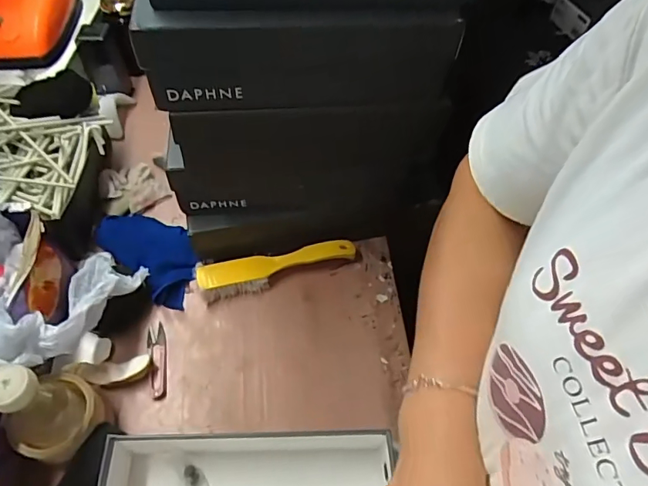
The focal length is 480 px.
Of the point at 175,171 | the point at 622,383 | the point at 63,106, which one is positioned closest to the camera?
the point at 622,383

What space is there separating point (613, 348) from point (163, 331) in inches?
21.92

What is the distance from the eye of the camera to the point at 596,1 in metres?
0.969

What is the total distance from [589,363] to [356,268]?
492 mm

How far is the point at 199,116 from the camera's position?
0.490 metres

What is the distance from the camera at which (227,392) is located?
2.006 ft

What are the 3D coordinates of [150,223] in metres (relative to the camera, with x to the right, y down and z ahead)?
(-0.264, -0.030, 0.728)

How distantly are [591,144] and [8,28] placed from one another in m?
0.819

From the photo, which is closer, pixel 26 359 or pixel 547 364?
pixel 547 364

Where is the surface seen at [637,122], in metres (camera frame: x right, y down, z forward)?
(0.148, -0.057, 0.230)

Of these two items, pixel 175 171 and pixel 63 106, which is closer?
pixel 175 171

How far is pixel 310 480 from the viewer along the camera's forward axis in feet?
1.829

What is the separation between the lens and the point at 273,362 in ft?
2.071

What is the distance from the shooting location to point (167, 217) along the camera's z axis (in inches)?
29.47

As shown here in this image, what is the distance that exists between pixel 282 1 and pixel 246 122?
0.412ft

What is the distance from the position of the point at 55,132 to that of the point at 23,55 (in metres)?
0.159

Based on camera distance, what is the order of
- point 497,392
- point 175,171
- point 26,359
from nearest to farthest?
1. point 497,392
2. point 26,359
3. point 175,171

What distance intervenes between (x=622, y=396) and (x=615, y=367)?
13 millimetres

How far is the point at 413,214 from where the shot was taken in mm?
1108

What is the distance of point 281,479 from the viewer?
21.98 inches

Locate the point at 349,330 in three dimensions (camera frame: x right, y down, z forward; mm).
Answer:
(35, 120, 663)

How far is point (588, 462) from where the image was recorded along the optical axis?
9.00 inches
